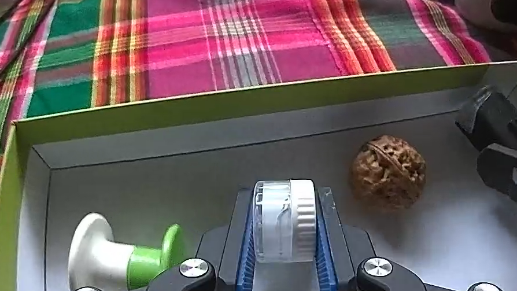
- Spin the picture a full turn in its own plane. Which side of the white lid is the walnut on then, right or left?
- right
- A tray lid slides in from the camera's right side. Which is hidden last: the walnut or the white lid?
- the white lid
